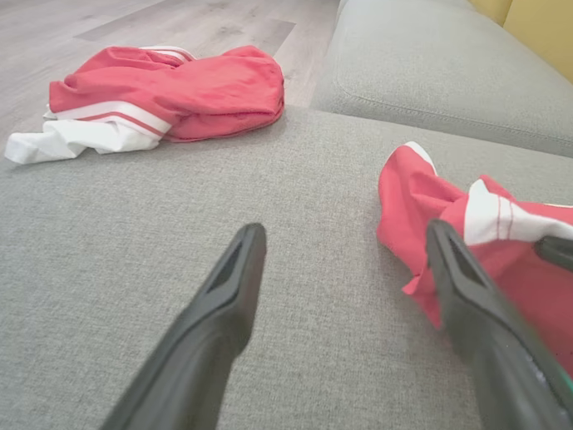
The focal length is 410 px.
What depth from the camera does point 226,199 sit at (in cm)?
30.0

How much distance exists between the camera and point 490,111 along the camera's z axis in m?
0.60

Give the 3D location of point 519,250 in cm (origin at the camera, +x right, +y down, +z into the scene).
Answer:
(9.6, 1.5, 15.7)

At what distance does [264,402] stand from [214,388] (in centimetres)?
13.3

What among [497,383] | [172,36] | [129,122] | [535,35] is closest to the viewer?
[497,383]

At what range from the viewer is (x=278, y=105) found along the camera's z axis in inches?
15.41

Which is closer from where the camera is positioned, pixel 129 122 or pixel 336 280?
pixel 336 280

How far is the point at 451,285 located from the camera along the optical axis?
80 mm

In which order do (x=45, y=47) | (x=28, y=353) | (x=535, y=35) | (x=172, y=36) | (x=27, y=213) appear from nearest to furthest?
(x=28, y=353)
(x=27, y=213)
(x=535, y=35)
(x=45, y=47)
(x=172, y=36)

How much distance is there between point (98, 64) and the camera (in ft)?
1.32

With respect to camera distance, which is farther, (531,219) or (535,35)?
(535,35)

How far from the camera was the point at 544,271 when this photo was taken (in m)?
0.17

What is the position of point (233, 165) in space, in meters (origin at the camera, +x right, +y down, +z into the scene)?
(-0.042, -0.041, 0.338)

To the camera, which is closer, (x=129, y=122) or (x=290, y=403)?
(x=290, y=403)

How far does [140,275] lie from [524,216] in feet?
0.66

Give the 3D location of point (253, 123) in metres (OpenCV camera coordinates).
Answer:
(-0.029, -0.083, 0.373)

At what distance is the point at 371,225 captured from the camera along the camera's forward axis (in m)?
0.29

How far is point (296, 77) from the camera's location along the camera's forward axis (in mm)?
1593

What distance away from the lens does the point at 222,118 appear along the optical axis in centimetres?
36.3

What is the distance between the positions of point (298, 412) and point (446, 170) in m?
0.26

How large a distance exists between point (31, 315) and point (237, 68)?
27.4cm

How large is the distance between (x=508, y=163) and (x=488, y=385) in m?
0.39

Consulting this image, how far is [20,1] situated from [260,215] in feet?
7.35
